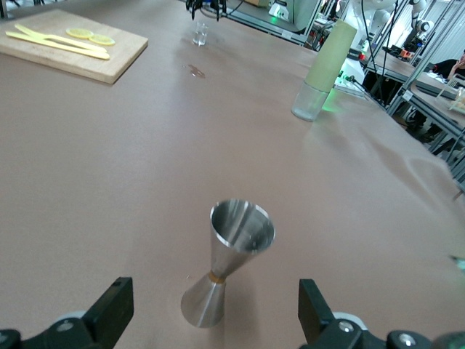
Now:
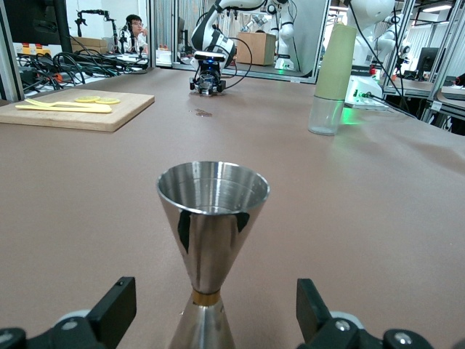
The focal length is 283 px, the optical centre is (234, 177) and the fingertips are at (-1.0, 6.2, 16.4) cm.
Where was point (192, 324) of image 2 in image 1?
[204, 291]
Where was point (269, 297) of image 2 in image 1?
[247, 271]
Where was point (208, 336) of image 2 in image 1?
[213, 300]
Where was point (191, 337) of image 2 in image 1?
[201, 299]
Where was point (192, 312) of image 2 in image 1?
[206, 284]
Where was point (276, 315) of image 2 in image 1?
[250, 284]
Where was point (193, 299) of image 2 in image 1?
[209, 277]
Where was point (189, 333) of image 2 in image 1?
[201, 296]
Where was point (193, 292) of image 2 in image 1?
[210, 273]
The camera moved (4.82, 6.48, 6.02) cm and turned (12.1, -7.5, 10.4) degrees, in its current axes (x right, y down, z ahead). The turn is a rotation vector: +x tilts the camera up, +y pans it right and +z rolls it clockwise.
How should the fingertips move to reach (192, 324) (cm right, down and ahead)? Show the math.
In image 1: (204, 291)
Lens distortion: small
With the camera's turn undone = (204, 291) rotated by (-12.1, 7.5, -10.4) degrees = (269, 368)
Parallax in x = 269 − 192 = 77 px
Pixels from centre = 269 − 234 = 35 px
Depth = (focal length × move right − pixels from centre × move ahead) / parallax = (283 × 4.82 − 35 × 6.02) / 77 = (1364.06 − 210.7) / 77 = 1153.36 / 77 = 15.0 cm
Right of the camera = (x − centre x) × depth / focal length = (192 − 234) × 15.0 / 283 = -2.2 cm
Down from the camera = (y − centre y) × depth / focal length = (324 − 177) × 15.0 / 283 = 7.8 cm
Offset = (right, down, depth) − fingertips = (-2.2, 7.8, 15.0) − (-1.0, 6.2, 16.4) = (-1.2, 1.6, -1.4) cm
Between the fingers? maybe
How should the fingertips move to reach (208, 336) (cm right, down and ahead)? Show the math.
In image 1: (213, 300)
Lens distortion: small
With the camera's turn undone = (213, 300) rotated by (-12.1, 7.5, -10.4) degrees = (281, 379)
Parallax in x = 281 − 208 = 73 px
Pixels from centre = 281 − 234 = 47 px
Depth = (focal length × move right − pixels from centre × move ahead) / parallax = (283 × 4.82 − 47 × 6.02) / 73 = (1364.06 − 282.94) / 73 = 1081.12 / 73 = 14.8 cm
Right of the camera = (x − centre x) × depth / focal length = (208 − 234) × 14.8 / 283 = -1.4 cm
Down from the camera = (y − centre y) × depth / focal length = (336 − 177) × 14.8 / 283 = 8.3 cm
Offset = (right, down, depth) − fingertips = (-1.4, 8.3, 14.8) − (-1.0, 6.2, 16.4) = (-0.4, 2.1, -1.6) cm
Between the fingers? no
